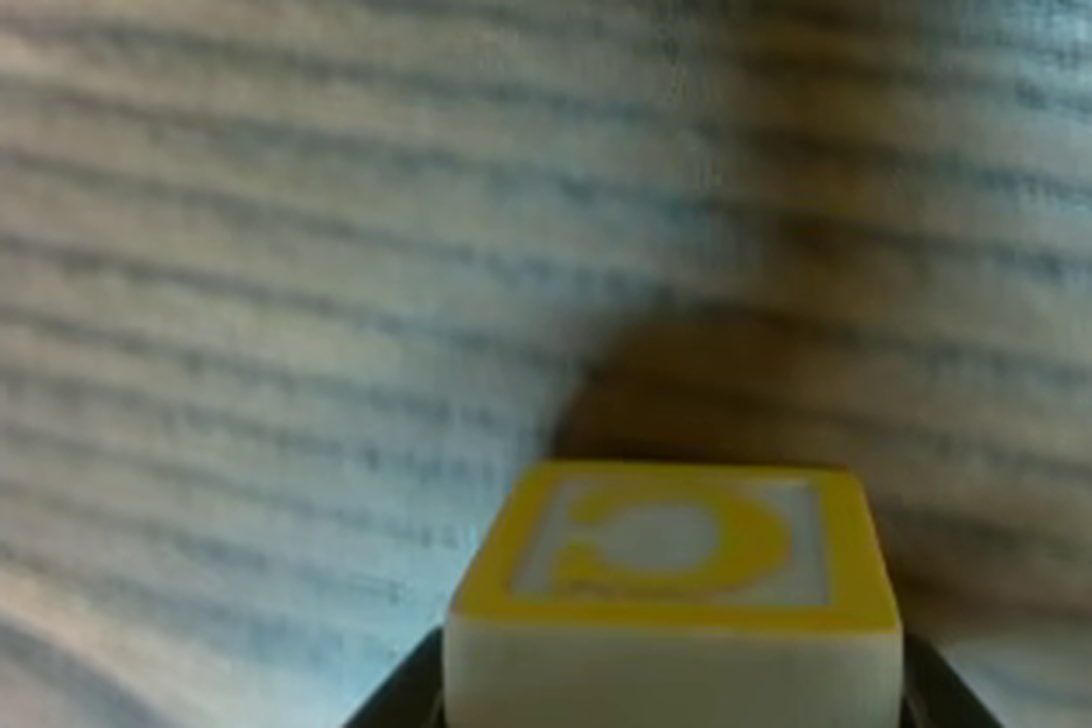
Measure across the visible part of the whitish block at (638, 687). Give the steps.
Physical span: about 3.0 cm
Opposite edges: (446, 687), (901, 687)
Apparent span = 901 - 446 = 455 px
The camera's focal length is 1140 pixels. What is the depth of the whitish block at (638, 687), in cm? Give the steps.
Depth = focal length * physical span / apparent span = 1140 * 3.0 / 455 = 7.5 cm
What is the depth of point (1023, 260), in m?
0.09
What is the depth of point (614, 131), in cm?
9.6
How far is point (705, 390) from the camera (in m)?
0.10
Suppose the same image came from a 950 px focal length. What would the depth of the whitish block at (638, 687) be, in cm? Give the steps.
Depth = focal length * physical span / apparent span = 950 * 3.0 / 455 = 6.3 cm
